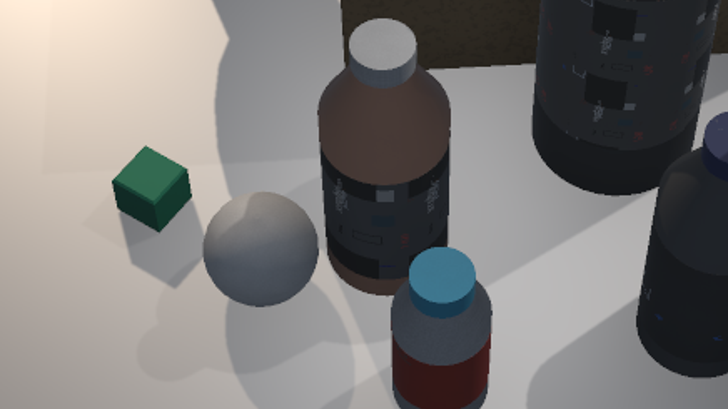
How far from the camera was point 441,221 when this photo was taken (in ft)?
3.099

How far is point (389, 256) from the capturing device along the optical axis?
942 mm

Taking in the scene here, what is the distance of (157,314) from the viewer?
3.177 ft

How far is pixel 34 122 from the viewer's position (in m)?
1.040

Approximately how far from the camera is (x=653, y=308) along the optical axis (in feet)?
3.005

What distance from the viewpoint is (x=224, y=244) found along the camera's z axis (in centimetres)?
93.2
